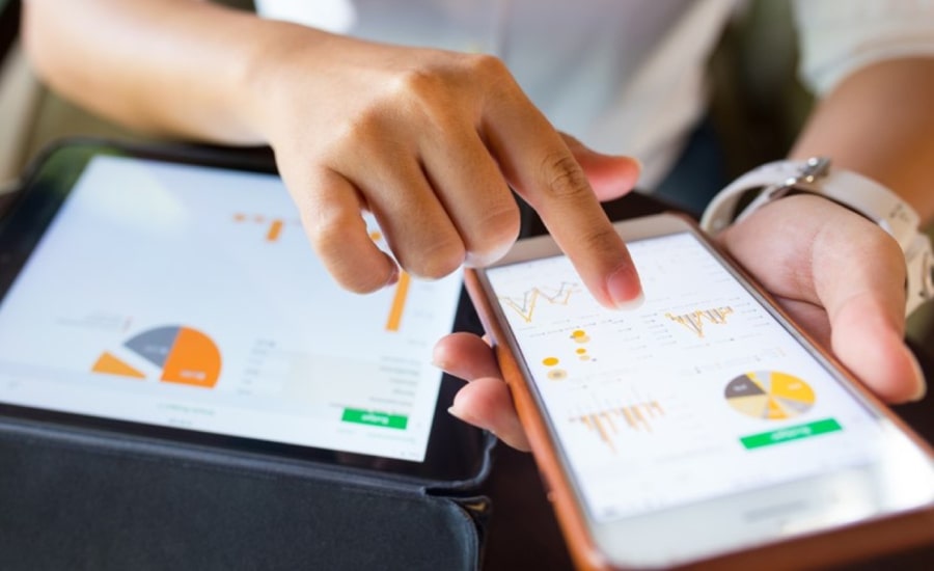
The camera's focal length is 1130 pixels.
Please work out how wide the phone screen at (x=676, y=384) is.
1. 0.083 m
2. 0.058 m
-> 2.
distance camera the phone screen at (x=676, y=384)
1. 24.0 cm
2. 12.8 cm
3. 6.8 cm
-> 1.
